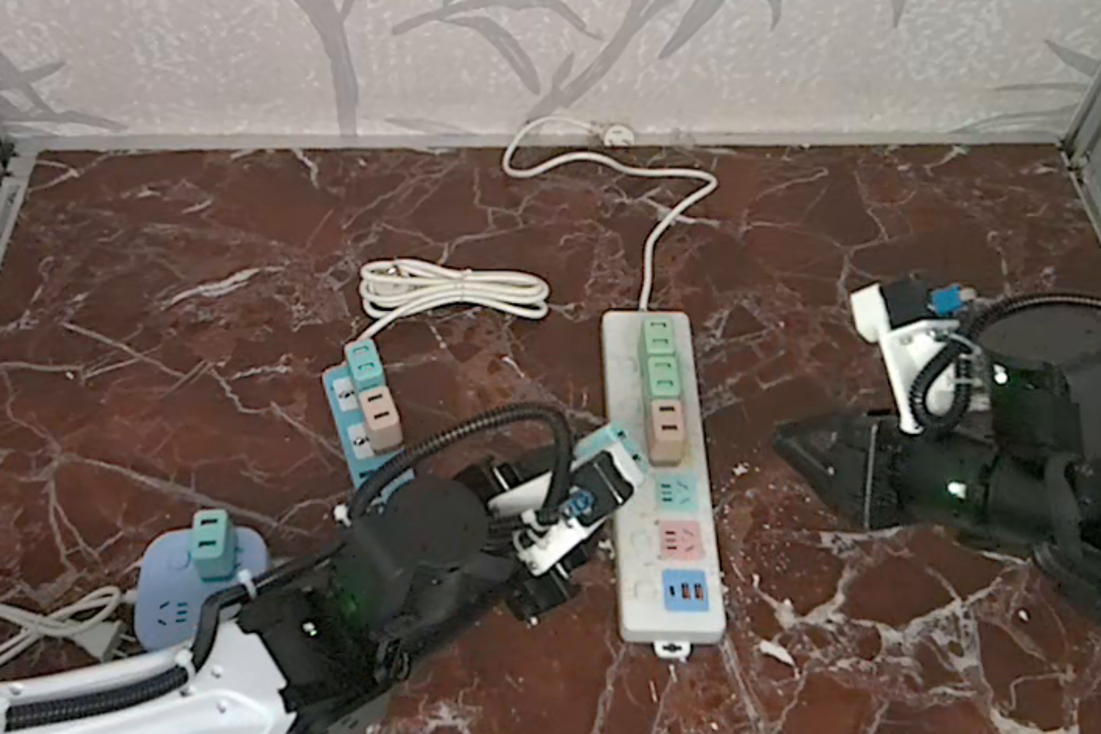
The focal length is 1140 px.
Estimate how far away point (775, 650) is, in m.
0.90
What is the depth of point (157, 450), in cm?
101.3
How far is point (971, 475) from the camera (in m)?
0.62
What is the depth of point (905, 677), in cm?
88.3
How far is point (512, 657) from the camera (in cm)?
89.4
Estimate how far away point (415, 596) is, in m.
0.61
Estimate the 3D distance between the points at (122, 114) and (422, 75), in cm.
33.9
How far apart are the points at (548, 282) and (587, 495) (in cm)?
47.6
